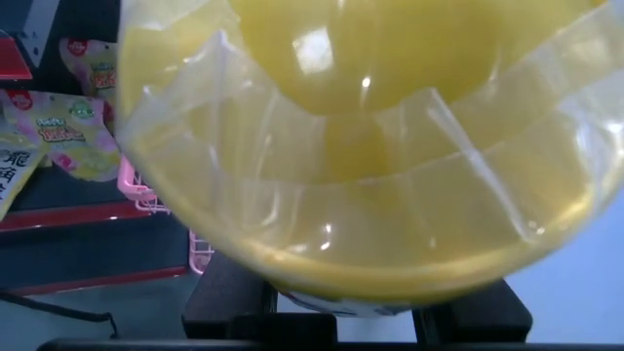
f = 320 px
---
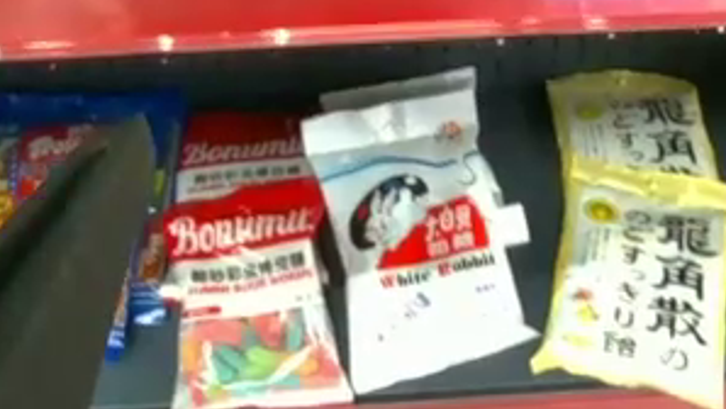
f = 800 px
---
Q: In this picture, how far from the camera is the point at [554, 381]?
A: 576 millimetres
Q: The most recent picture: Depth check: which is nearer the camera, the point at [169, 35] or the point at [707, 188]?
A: the point at [169, 35]
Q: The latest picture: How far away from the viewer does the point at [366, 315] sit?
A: 589 millimetres
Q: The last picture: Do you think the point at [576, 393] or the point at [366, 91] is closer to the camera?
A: the point at [576, 393]
